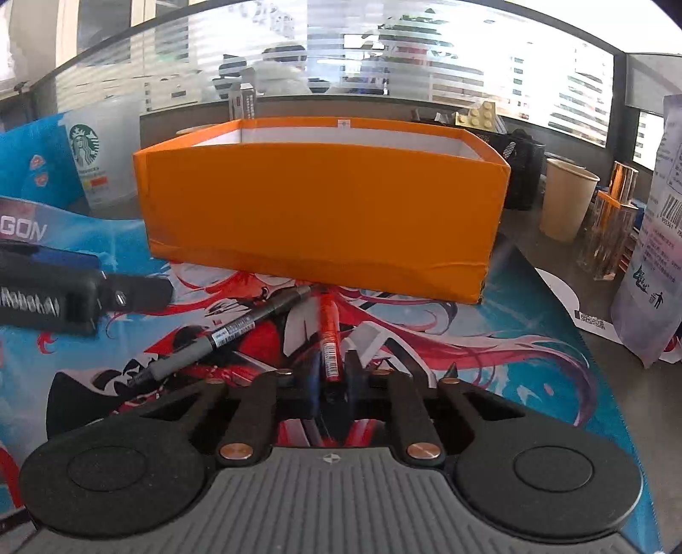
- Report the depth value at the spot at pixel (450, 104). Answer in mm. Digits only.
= 434
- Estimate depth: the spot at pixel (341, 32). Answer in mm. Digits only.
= 408
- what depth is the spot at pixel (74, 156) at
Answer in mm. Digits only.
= 366
